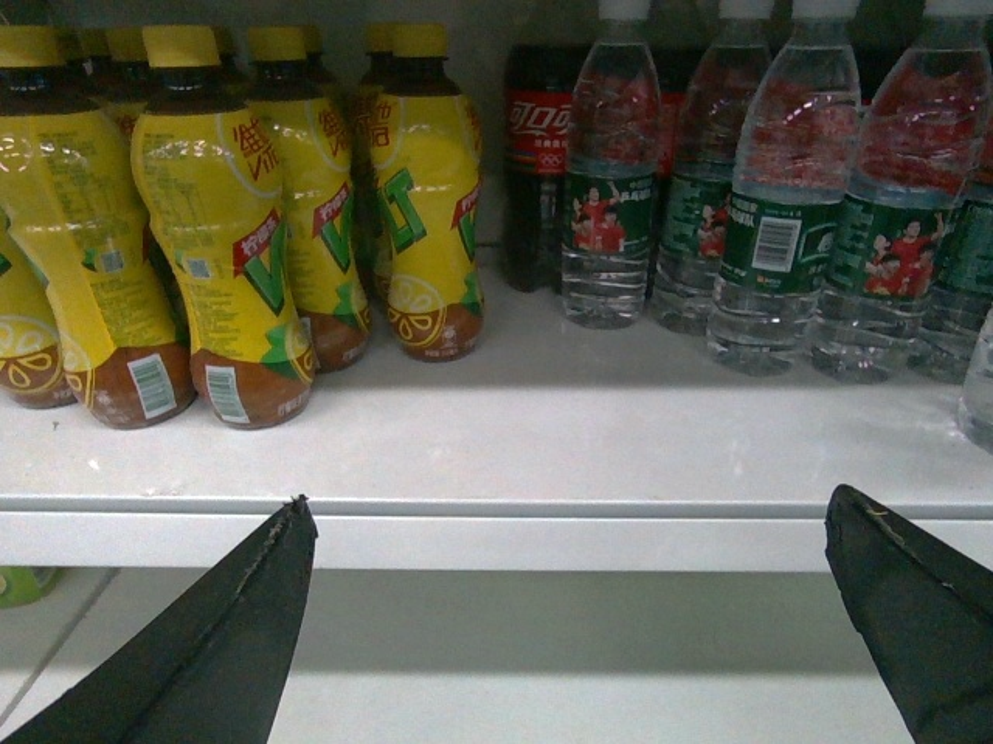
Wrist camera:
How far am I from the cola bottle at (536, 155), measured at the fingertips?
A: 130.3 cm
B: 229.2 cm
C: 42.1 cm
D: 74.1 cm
C
